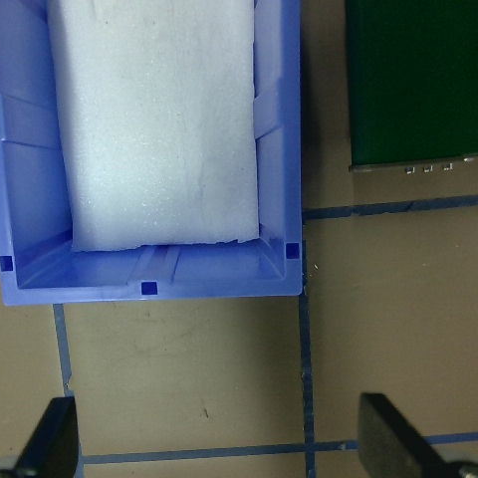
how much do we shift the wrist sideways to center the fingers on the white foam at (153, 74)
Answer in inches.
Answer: Looks like 1.4 inches left.
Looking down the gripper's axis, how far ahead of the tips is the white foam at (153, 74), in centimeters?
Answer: 24.7 centimeters from the fingertips.
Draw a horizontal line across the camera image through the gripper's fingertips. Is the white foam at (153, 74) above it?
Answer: Yes.
